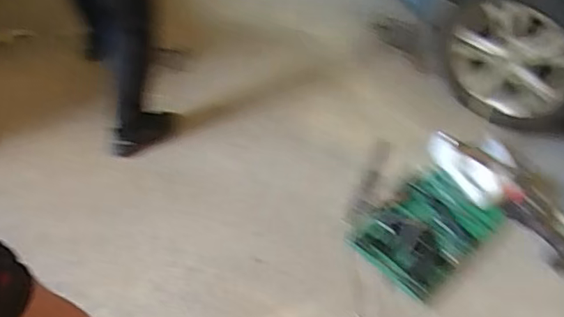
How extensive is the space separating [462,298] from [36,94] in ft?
5.777

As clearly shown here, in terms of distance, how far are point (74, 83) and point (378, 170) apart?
3.997 ft

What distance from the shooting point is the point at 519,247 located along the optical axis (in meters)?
1.638

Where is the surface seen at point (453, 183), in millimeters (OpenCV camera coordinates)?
(571, 86, 1751)

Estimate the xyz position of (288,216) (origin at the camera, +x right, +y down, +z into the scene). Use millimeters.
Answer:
(19, 193, 1716)

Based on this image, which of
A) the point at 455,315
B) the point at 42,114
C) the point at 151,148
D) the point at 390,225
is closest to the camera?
the point at 455,315

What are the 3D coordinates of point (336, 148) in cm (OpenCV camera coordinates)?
(19.9, -3.3, 193.6)

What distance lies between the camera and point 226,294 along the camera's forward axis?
1509mm

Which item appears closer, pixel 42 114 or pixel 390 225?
pixel 390 225

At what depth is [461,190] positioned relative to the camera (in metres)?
1.746

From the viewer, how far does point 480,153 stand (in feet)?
5.879

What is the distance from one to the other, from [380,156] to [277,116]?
17.29 inches

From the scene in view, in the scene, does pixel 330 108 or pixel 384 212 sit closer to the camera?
pixel 384 212

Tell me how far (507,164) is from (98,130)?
1.395 m

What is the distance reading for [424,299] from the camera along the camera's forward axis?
151.1cm

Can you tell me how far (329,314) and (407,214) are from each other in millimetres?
433

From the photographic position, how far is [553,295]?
153.2cm

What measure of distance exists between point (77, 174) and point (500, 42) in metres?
1.509

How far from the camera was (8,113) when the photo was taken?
2.098m

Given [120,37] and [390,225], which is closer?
[390,225]

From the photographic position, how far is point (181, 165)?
1801mm

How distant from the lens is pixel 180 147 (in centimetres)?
188.6

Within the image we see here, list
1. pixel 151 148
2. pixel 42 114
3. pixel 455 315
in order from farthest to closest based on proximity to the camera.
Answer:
pixel 42 114, pixel 151 148, pixel 455 315
